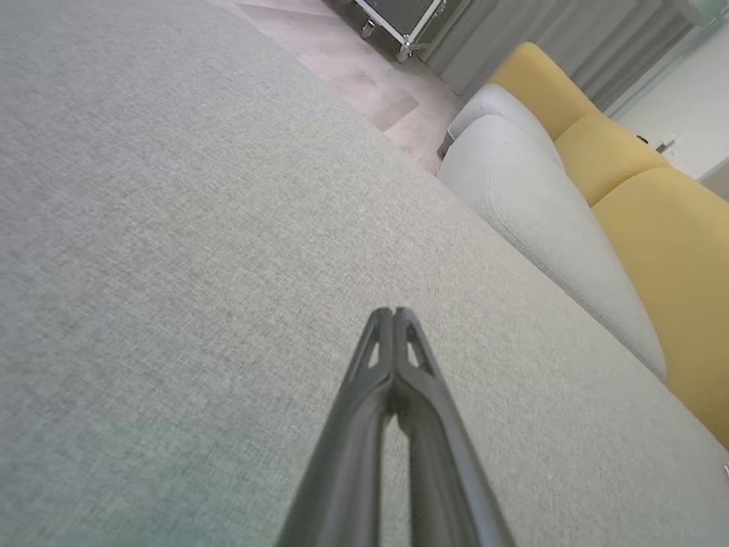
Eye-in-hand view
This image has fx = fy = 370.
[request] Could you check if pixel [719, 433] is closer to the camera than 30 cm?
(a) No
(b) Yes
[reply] a
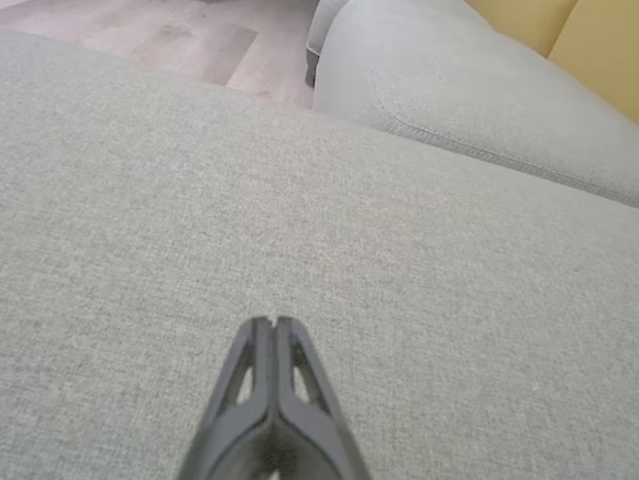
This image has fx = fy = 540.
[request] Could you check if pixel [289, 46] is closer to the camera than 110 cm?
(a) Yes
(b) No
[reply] b
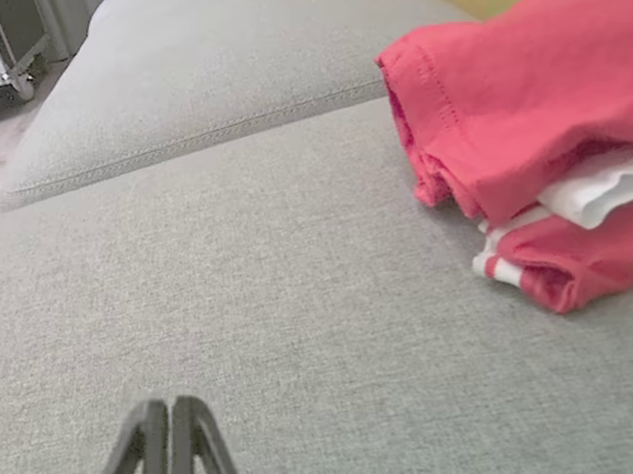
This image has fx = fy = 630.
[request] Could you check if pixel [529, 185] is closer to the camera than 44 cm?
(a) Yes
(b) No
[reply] a
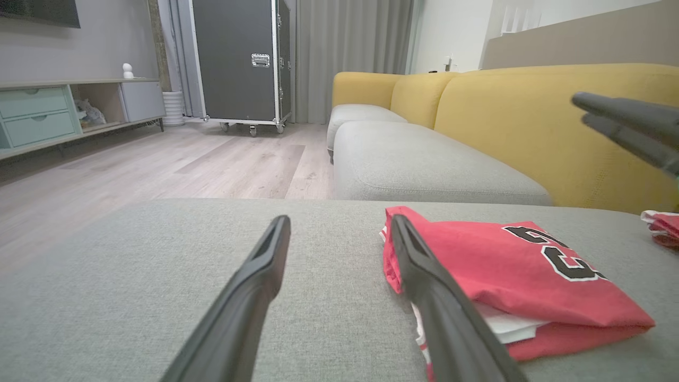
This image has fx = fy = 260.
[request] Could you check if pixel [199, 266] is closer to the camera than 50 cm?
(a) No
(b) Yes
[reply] b
